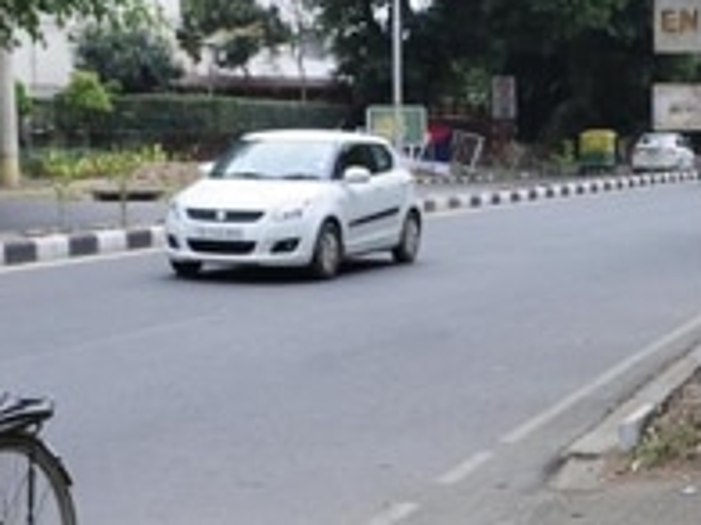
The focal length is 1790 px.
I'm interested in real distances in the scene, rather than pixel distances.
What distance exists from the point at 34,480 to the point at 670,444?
12.7 ft

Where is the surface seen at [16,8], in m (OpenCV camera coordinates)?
(-4.82, -3.68, 26.81)

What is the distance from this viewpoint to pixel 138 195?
35.2m

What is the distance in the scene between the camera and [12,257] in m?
20.7

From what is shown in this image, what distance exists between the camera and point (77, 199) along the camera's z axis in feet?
114

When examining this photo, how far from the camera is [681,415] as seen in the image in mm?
9120

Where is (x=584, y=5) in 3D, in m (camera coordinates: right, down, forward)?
(6.60, -7.25, 50.43)

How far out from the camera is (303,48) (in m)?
66.6

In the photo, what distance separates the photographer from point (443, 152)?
50.2 metres

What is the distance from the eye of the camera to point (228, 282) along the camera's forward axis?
57.6 ft

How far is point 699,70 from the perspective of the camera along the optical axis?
58533mm

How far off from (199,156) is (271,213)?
3406 cm

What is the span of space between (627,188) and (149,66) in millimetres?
25829

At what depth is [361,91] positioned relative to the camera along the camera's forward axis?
53.8m

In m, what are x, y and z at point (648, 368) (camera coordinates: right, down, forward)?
(2.01, 0.71, 11.97)
